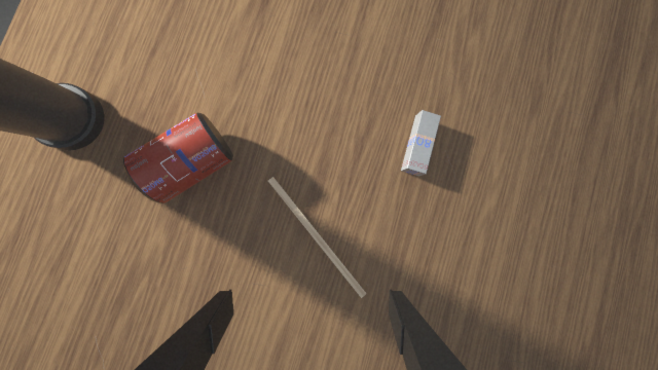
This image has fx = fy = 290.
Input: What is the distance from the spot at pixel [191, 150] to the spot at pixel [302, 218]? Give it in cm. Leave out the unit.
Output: 16.9
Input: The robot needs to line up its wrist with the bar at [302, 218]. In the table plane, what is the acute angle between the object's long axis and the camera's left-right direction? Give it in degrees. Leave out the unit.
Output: 51
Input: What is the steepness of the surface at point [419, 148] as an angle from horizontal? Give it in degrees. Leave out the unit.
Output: 0
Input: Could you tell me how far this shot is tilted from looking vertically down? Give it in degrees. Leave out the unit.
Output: 6
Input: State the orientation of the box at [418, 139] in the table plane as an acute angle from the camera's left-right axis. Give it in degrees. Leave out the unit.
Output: 74
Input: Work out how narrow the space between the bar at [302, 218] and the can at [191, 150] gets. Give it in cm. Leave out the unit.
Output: 5.6
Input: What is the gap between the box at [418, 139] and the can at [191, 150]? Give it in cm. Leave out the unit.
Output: 24.0
